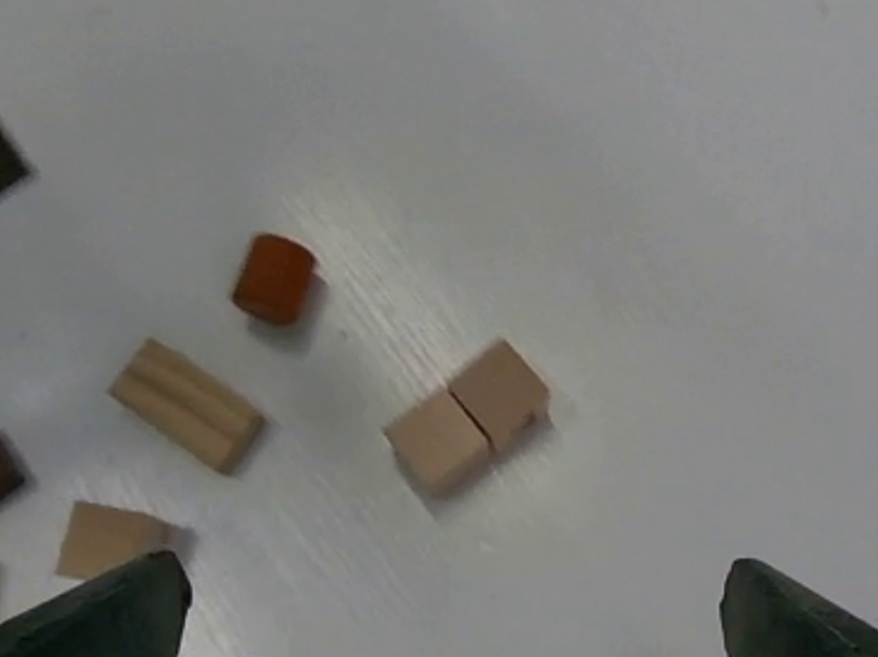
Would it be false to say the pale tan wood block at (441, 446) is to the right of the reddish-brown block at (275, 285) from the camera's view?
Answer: no
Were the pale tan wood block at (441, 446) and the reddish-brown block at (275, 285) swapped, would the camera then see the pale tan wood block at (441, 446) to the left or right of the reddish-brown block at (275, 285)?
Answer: left
